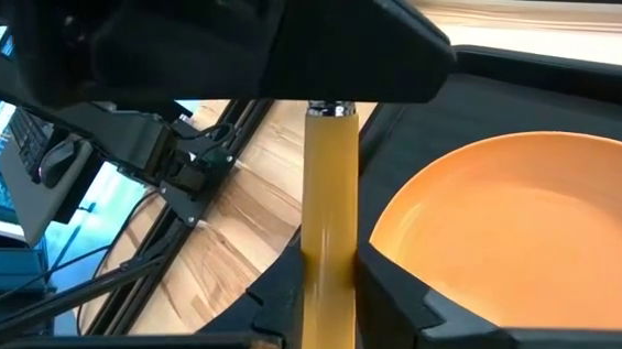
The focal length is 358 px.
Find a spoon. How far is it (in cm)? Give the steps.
Location: (329, 254)
Endpoints: (300, 245), (356, 246)
Size in pixels = √((356 - 300)² + (246 - 245)²) = 56 px
Actual size ≈ 1.6 cm
Distance from the camera = focal length × actual size / size in pixels = 358 × 1.6 / 56 = 10.2 cm
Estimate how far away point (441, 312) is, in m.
0.07
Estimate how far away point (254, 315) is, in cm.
6.3
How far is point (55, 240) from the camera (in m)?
2.82
